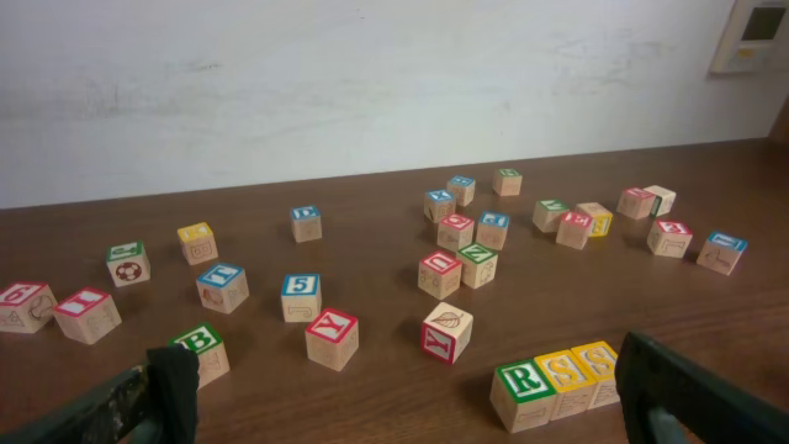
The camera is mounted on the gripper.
### Which side edge of the image, right or left, would the yellow-faced cube near (x=195, y=234) reach first if pushed sideways along the shortest route out?
A) right
B) left
B) left

### If every pixel's x were replaced by width minus x, which side would the yellow-faced cube near (x=195, y=234) land on, right or left?
A) right
B) left
A) right

